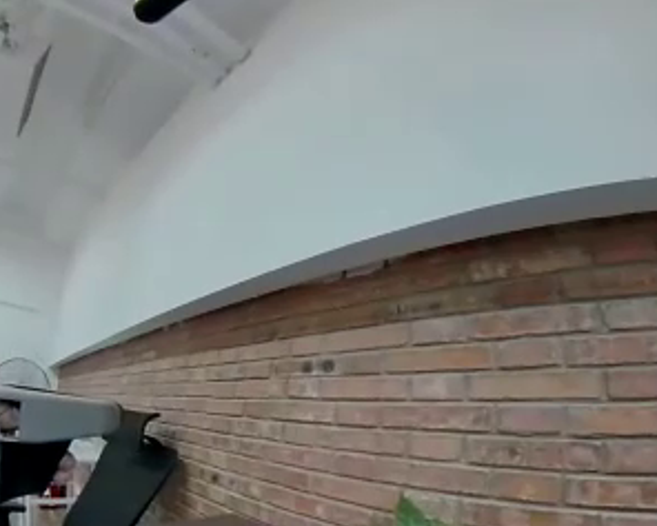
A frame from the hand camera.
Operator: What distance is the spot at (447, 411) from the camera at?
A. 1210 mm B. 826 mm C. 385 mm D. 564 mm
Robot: D
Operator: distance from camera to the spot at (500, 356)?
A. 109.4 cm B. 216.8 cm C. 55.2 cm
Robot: C
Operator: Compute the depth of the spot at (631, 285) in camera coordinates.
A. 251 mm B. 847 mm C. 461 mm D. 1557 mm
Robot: C
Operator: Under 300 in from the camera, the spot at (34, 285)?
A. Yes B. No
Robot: A
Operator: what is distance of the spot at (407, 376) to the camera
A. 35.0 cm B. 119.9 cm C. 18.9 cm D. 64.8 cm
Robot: D
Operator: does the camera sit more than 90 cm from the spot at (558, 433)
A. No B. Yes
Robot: A
